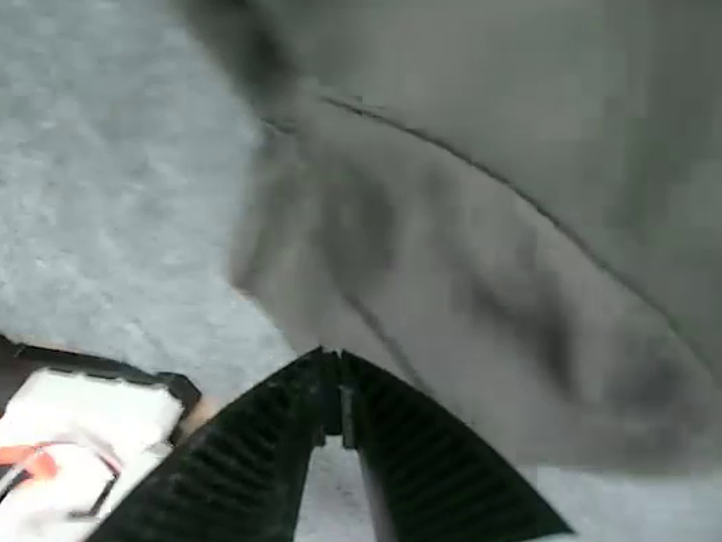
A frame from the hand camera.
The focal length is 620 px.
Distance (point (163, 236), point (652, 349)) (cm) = 13
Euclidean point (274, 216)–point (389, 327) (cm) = 4
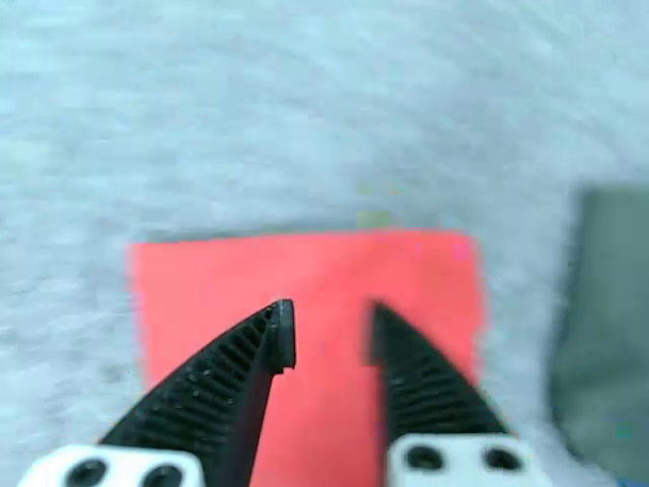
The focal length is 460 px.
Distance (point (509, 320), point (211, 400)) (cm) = 22
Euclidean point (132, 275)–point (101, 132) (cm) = 7
